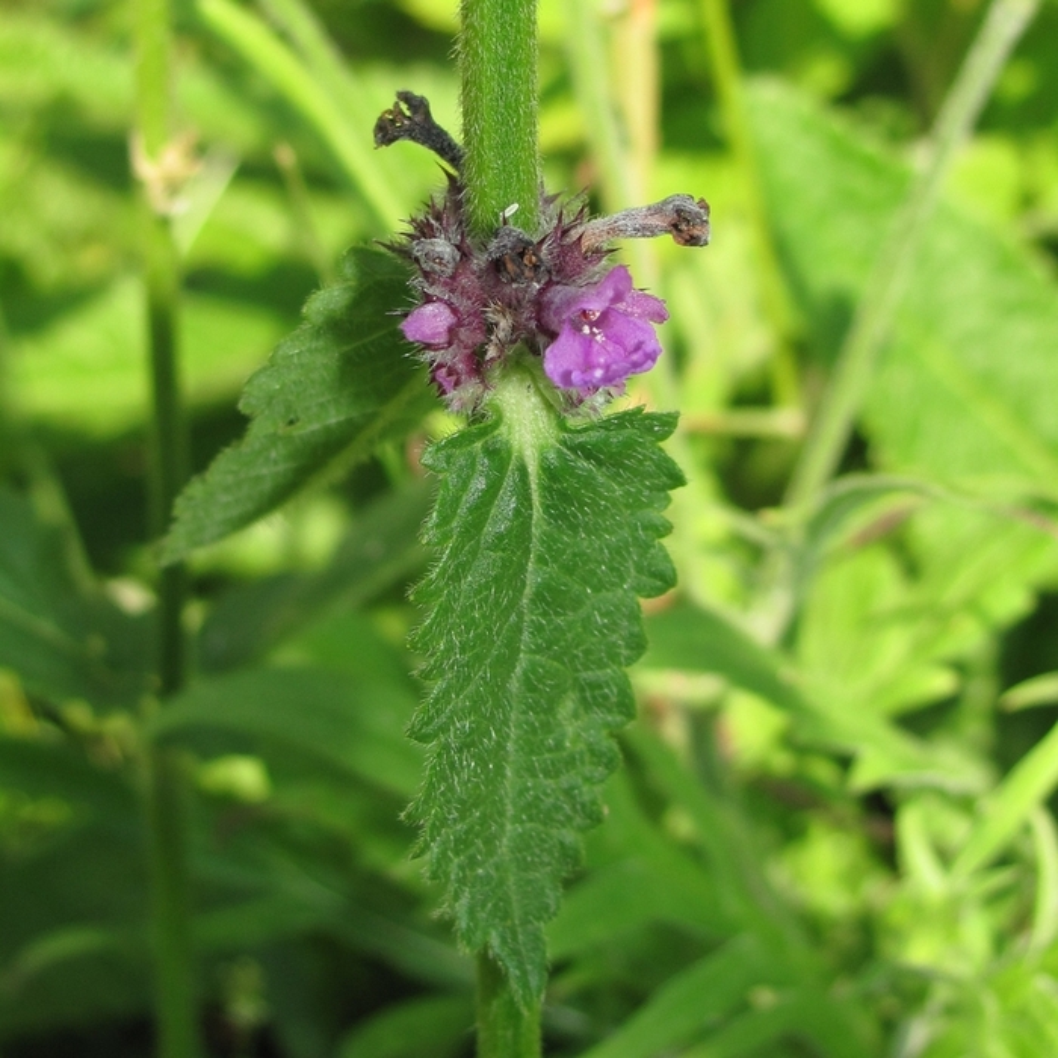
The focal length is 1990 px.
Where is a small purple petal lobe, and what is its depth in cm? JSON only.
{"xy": [600, 333], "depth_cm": 14.4}
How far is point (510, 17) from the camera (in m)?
0.138
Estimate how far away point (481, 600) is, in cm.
14.6
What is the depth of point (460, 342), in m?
0.146
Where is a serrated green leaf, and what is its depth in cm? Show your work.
Pixel: (529, 652)
Edges: (520, 1001), (538, 393)
Size in pixels = √((538 - 520)² + (1001 - 393)²) = 608 px
True size ≈ 4.5 cm
Distance from the camera = focal length × true size / size in pixels = 1990 × 4.5 / 608 = 14.7 cm
